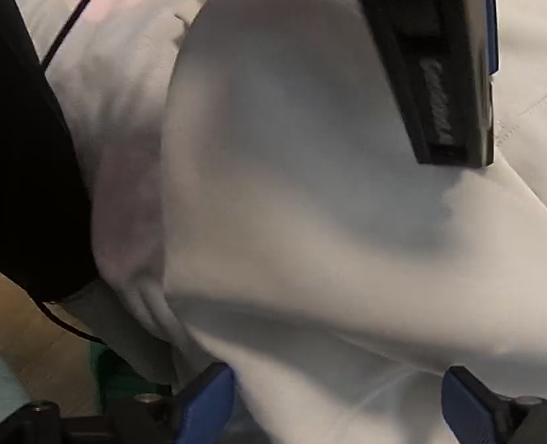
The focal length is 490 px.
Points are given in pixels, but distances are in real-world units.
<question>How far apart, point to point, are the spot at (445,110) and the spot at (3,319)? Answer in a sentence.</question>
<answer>The direct distance between the spot at (445,110) and the spot at (3,319) works out to 92.7 centimetres.</answer>
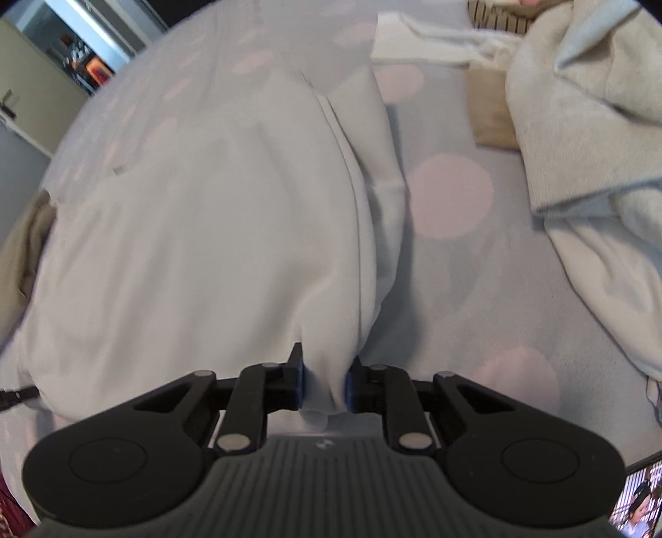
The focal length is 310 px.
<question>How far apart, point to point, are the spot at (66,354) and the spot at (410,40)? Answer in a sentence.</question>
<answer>The direct distance between the spot at (66,354) and the spot at (410,40) works out to 57.0 centimetres.</answer>
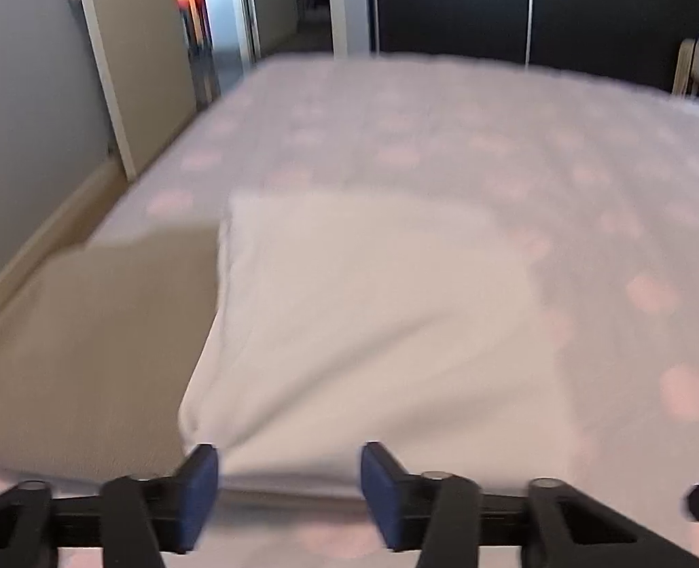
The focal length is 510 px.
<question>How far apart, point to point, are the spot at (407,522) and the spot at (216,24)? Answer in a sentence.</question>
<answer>The direct distance between the spot at (407,522) and the spot at (216,24) works out to 343.1 centimetres.</answer>
